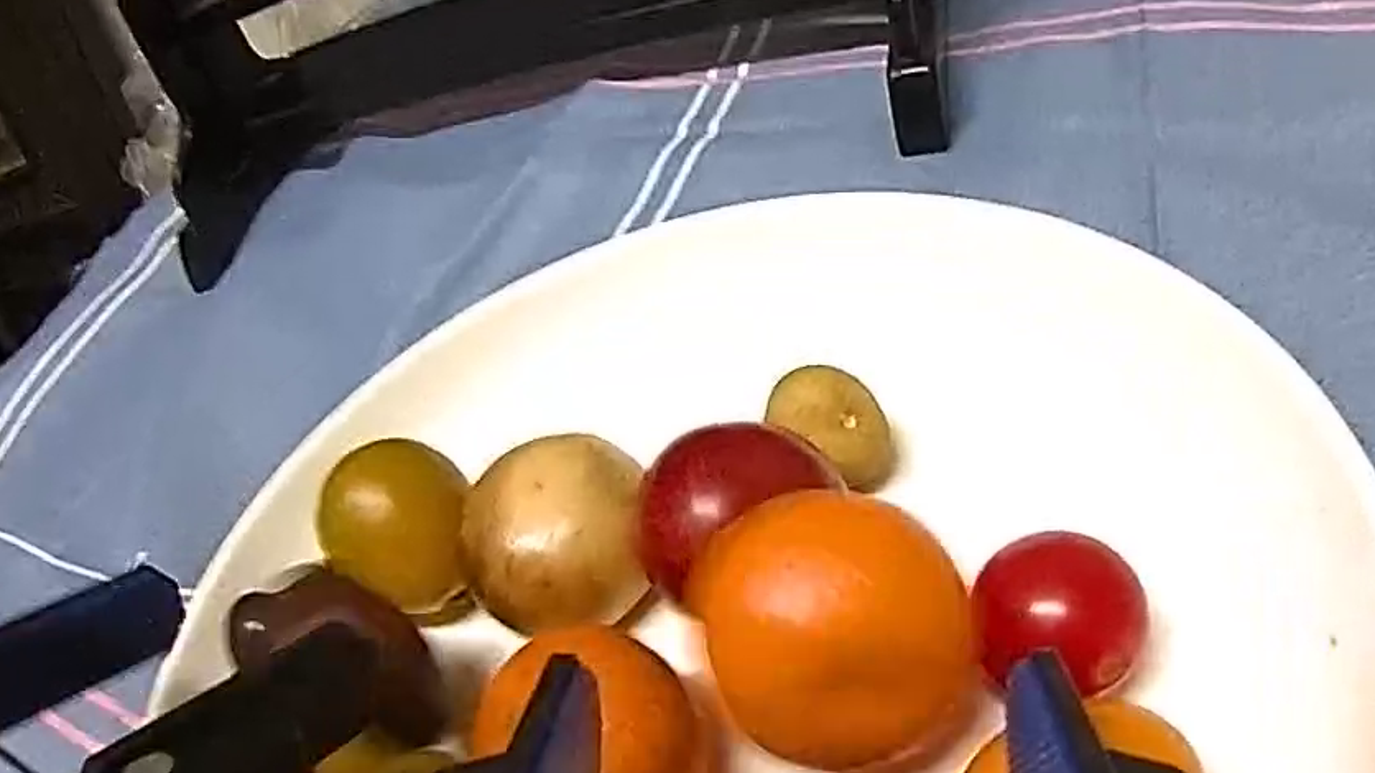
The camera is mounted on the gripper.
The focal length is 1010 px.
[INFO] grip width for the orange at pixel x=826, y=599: 4.2 cm
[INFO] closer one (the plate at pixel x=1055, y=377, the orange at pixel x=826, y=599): The orange
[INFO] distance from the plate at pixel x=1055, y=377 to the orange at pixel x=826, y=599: 9.0 cm
